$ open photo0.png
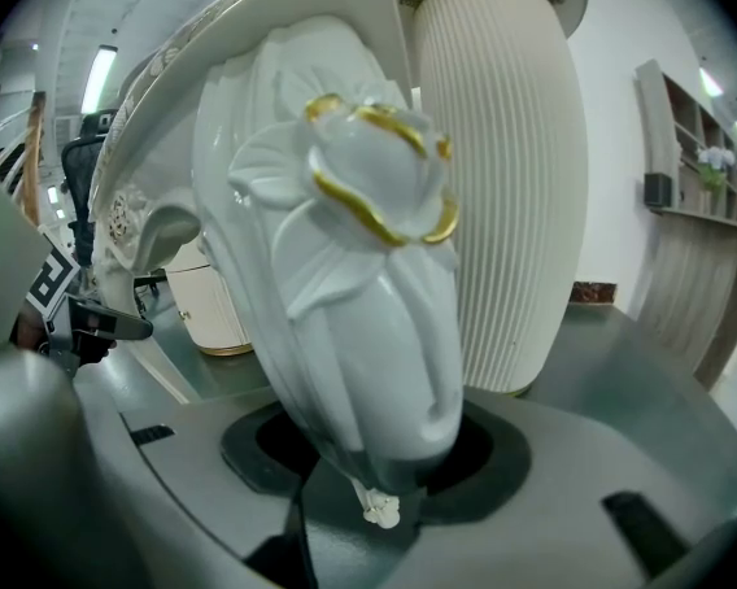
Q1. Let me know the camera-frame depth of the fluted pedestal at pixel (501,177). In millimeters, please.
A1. 136 millimetres

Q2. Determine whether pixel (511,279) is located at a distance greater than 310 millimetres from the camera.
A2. no

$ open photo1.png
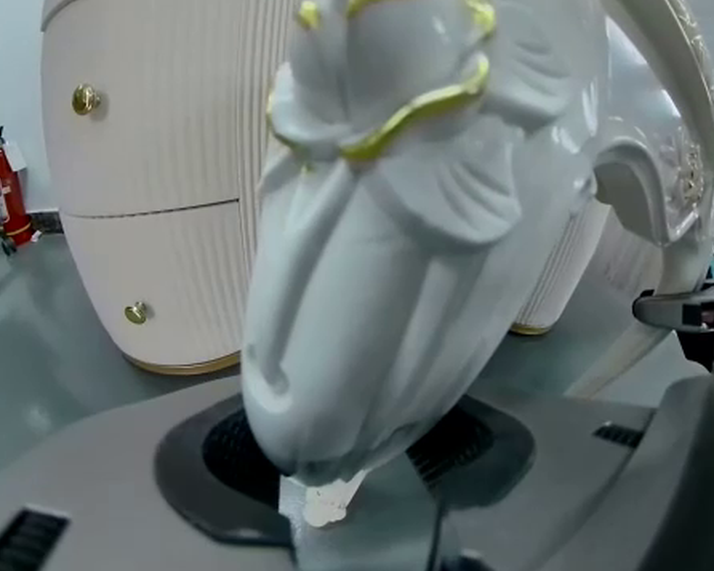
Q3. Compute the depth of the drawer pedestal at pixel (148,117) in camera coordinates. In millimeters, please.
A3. 105 millimetres

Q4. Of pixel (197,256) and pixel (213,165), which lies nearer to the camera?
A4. pixel (213,165)

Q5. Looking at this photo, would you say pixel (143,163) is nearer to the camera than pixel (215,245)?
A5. yes

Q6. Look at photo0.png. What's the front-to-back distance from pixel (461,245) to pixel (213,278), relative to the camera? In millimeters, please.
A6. 144 millimetres

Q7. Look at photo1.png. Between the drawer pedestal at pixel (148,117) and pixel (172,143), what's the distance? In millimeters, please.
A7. 25 millimetres

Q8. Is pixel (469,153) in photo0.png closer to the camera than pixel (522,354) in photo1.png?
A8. yes

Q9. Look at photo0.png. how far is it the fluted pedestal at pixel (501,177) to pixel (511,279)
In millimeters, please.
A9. 97 millimetres

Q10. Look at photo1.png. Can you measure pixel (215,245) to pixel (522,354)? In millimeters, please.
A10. 465 millimetres

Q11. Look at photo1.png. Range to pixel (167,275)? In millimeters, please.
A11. 176 millimetres

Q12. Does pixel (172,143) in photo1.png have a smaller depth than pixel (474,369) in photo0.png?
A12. yes

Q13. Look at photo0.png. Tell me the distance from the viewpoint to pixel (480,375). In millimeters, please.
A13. 237 millimetres

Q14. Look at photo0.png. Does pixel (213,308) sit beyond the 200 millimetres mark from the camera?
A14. yes

